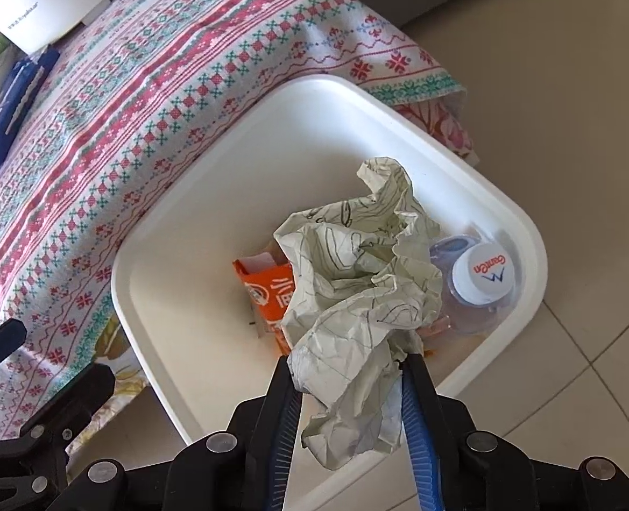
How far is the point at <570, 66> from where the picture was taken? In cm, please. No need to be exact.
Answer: Roughly 47 centimetres
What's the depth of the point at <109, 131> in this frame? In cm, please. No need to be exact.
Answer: Roughly 25 centimetres
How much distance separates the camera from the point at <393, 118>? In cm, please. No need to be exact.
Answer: Roughly 23 centimetres
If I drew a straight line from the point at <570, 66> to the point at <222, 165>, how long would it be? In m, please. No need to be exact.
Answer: Roughly 0.54 metres
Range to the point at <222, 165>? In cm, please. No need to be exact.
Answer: Roughly 28 centimetres
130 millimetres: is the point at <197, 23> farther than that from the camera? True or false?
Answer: True
